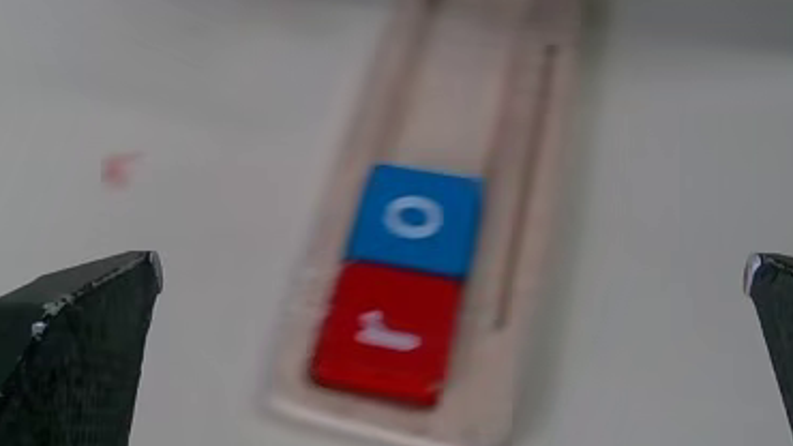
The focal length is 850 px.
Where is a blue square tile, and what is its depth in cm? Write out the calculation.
Position in the image: (421, 215)
Opposite edges: (358, 210), (477, 230)
Apparent span = sqrt((477 - 358)**2 + (230 - 210)**2) = 121 px
True span ~ 3.1 cm
Depth = focal length * true span / apparent span = 850 * 3.1 / 121 = 21.8 cm
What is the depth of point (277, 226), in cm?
22.4
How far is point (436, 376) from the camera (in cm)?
19.6
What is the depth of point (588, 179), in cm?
23.5
